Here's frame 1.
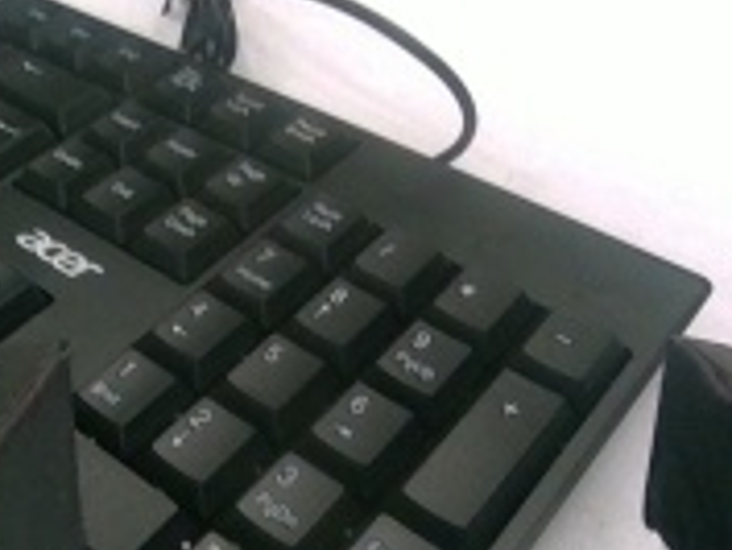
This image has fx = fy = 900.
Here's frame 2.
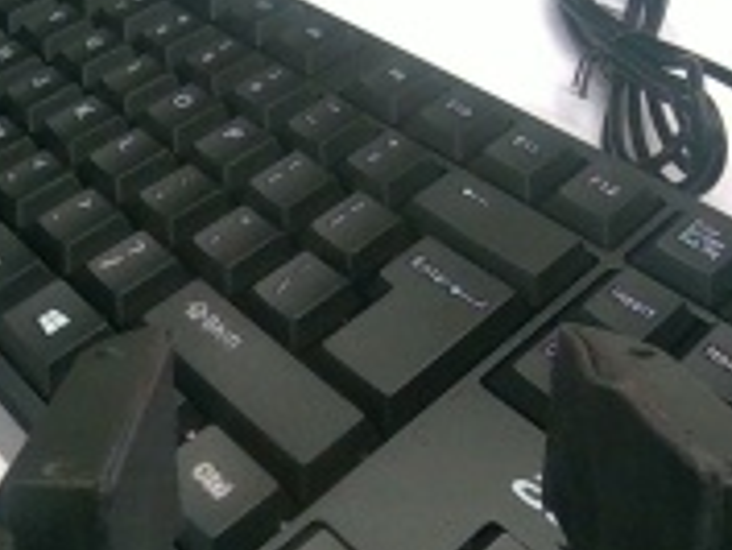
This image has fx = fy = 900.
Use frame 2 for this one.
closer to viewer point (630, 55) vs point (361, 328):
point (361, 328)
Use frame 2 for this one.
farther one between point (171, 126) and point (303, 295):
point (171, 126)
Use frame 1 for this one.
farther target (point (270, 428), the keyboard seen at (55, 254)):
the keyboard seen at (55, 254)
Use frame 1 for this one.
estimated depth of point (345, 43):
29.2 cm
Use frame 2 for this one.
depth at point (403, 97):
20.8 cm
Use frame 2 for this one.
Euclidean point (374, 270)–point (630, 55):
10.5 cm
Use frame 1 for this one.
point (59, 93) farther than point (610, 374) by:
5.6 cm
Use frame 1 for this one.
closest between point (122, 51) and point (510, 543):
point (510, 543)
